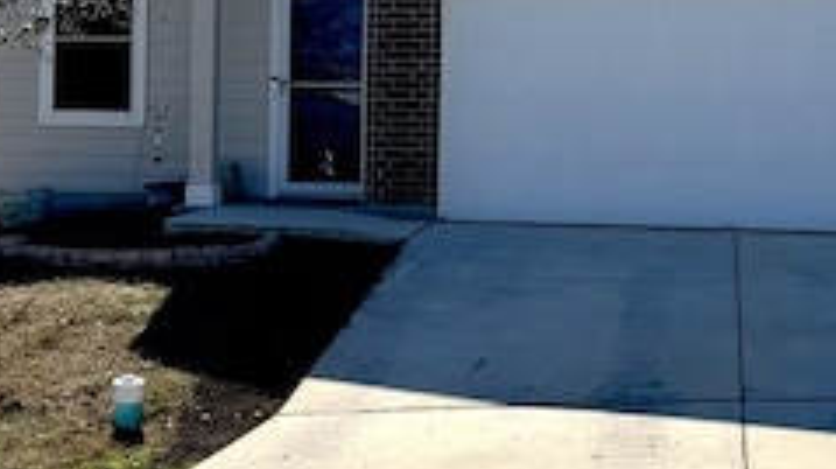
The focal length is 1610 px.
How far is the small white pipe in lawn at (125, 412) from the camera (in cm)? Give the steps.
Opposite edges: (128, 373), (127, 444)
True size ~ 39.0 cm
Apparent size = sqrt((128 - 127)**2 + (444 - 373)**2) = 71 px
Depth = focal length * true size / apparent size = 1610 * 39.0 / 71 = 884.4 cm
